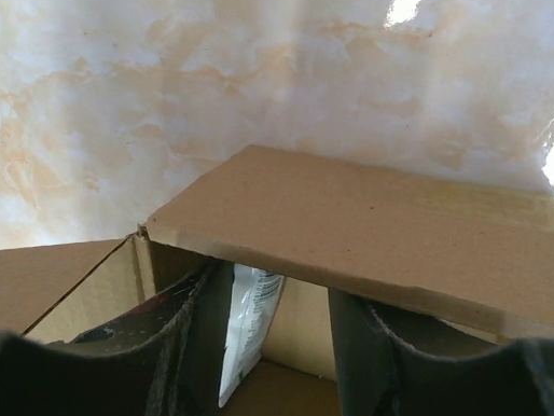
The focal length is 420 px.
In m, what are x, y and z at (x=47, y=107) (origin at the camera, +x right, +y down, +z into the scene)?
(-0.096, -0.042, 0.177)

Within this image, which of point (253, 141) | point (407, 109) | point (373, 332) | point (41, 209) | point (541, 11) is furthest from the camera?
point (41, 209)

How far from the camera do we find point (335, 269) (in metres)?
0.093

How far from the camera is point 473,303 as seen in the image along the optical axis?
0.084 m

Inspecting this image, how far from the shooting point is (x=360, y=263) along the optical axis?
0.095m

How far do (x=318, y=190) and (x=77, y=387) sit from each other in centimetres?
8.9

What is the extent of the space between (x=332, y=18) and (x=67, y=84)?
0.361ft

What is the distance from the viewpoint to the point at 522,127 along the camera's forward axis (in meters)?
0.118

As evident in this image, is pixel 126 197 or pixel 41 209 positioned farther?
pixel 41 209

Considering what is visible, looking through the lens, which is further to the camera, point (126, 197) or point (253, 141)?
point (126, 197)

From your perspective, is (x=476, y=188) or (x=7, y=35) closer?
(x=476, y=188)

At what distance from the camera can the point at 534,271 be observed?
0.092 m

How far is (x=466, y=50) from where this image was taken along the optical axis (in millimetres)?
114

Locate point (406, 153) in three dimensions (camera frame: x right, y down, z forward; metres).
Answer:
(0.042, -0.017, 0.133)

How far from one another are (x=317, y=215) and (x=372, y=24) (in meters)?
0.058

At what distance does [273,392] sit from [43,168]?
0.144 m

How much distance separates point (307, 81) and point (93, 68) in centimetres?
8.5

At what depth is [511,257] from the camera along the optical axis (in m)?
0.097

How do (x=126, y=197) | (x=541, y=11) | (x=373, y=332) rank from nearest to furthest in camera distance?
1. (x=373, y=332)
2. (x=541, y=11)
3. (x=126, y=197)

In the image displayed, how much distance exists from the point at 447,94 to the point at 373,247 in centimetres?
5.5

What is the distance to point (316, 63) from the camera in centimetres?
13.0

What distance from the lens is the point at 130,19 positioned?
5.71 inches

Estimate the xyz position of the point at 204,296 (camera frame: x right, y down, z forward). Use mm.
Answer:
(-17, 21, 101)
